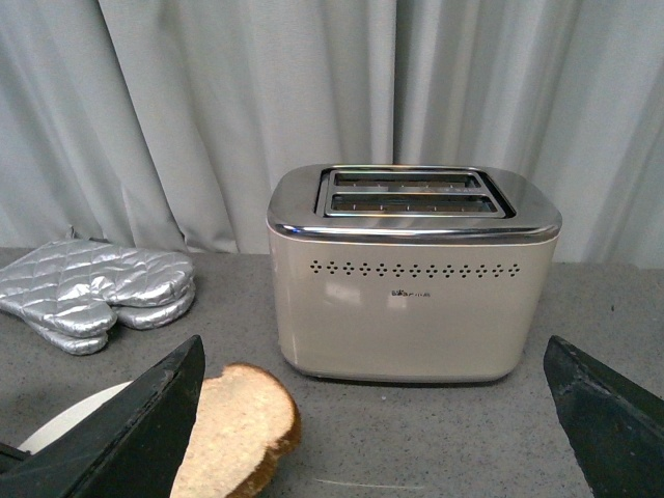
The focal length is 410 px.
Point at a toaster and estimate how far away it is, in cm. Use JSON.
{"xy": [409, 269], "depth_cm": 33.6}
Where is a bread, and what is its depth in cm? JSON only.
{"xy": [247, 417], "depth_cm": 29.5}
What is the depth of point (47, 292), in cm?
49.8
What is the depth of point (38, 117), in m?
0.557
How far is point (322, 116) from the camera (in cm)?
51.3
